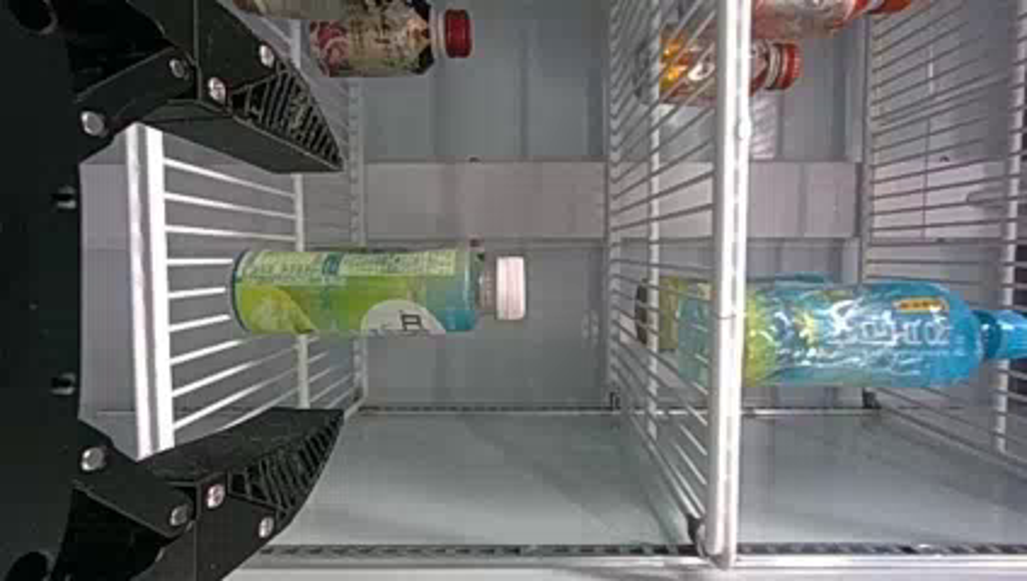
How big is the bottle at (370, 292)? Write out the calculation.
True size ≈ 17.7 cm
Edges: (233, 292), (524, 292)
Size in pixels = 524 - 233 = 291 px
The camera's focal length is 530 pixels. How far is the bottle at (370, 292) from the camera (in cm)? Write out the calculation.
Depth = focal length · true size / size in pixels = 530 · 17.7 / 291 = 32.2 cm
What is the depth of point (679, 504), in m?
0.34
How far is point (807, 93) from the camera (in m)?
0.59
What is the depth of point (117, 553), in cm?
9.8
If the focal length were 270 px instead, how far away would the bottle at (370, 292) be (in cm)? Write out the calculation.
Depth = focal length · true size / size in pixels = 270 · 17.7 / 291 = 16.4 cm
